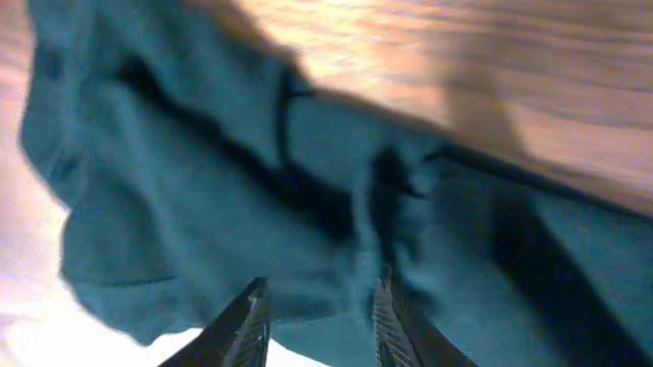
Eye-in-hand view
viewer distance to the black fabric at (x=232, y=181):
6 inches
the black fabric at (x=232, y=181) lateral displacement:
2 inches to the left
